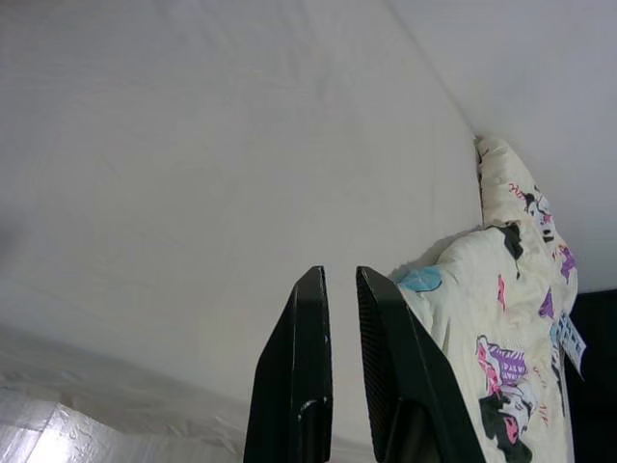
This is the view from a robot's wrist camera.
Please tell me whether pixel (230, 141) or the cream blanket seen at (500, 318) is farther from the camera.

cream blanket seen at (500, 318)

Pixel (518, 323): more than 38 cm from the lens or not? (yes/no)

Yes.

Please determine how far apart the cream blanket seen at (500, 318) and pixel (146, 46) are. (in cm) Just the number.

67.3

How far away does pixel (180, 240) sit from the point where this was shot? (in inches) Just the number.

12.9

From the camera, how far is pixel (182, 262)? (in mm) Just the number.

324

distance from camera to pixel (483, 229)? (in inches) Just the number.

34.6

